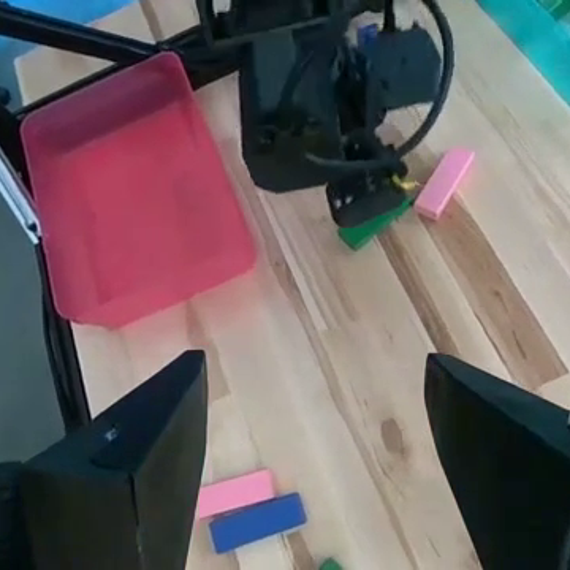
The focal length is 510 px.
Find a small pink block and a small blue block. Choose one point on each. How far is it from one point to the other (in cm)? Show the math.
Small pink block: pixel (442, 184), depth ≈ 49.0 cm
Small blue block: pixel (277, 515), depth ≈ 41.0 cm
Offset in the image plane ≈ 32.2 cm
Depth offset = 49.0 - 41.0 = 8.0 cm
Distance = √(offset in the image plane² + depth offset²) = √(32.2² + 8.0²) = 33.2 cm
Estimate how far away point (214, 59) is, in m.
0.592
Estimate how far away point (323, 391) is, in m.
0.449
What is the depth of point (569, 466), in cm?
6.3
